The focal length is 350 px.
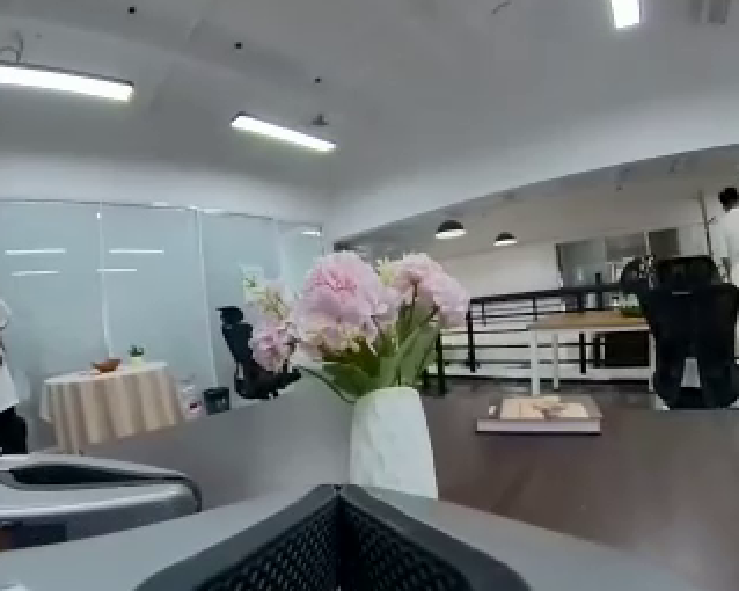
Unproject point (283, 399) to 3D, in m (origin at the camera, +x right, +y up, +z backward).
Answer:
(-0.271, -0.333, -1.064)

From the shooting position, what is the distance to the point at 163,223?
3.309 metres

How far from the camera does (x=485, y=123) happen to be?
359.7 centimetres

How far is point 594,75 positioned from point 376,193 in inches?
112.55

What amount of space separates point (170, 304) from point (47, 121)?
2.283 m

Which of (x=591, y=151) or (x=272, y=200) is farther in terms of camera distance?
(x=272, y=200)

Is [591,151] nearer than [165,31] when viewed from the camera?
No

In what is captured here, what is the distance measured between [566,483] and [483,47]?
13.269 feet

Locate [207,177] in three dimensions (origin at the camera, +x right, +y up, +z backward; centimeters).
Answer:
(-188.4, 140.9, -376.0)

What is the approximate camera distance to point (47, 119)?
2441 mm

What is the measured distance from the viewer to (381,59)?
328.8cm

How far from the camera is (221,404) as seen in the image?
3.418 m

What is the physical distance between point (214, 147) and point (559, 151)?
381.7 cm

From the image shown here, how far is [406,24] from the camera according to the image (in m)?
2.831

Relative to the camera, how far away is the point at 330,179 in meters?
5.140

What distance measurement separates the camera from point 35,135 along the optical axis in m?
2.376

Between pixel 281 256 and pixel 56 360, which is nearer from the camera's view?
pixel 56 360
